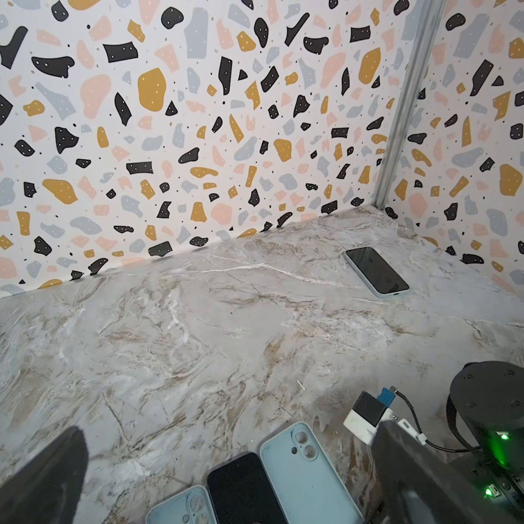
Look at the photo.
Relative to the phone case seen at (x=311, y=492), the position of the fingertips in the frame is higher.
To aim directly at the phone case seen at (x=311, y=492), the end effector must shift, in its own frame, down.
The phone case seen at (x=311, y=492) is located 337 millimeters from the end effector's fingertips.
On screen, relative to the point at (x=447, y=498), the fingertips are higher.
